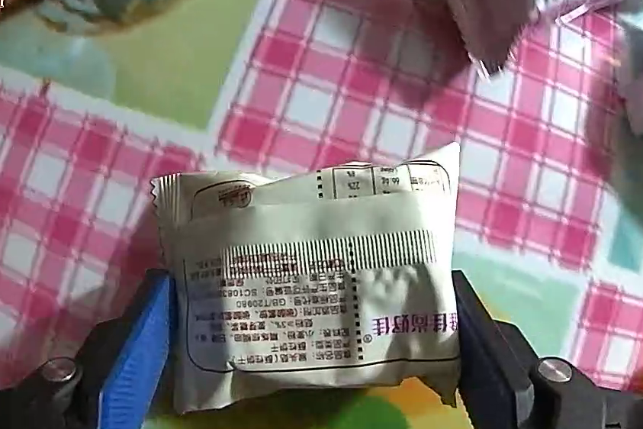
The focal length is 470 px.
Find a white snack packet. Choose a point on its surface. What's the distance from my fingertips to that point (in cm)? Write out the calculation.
Where the fingertips would meet: pixel (300, 279), depth: about 13.1 cm
White snack packet: pixel (316, 282), depth: about 10.1 cm
Ahead = object depth - fingertip depth = 10.1 - 13.1 = -3.0 cm
Right of the fingertips: about 0.3 cm
Down from the fingertips: about -0.7 cm
Total distance = sqrt(ahead^2 + right^2 + down^2) = sqrt((-3.0)^2 + 0.3^2 + (-0.7)^2) = 3.1 cm
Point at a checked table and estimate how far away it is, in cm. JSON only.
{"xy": [60, 168], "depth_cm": 12.9}
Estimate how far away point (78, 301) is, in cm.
12.1
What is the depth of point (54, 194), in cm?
12.8
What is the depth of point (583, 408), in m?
0.061
